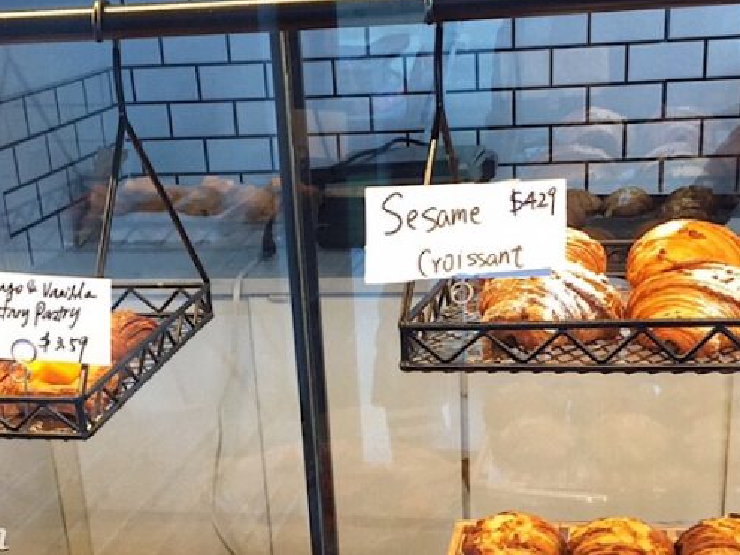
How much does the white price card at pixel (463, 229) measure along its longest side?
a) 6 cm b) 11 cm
b

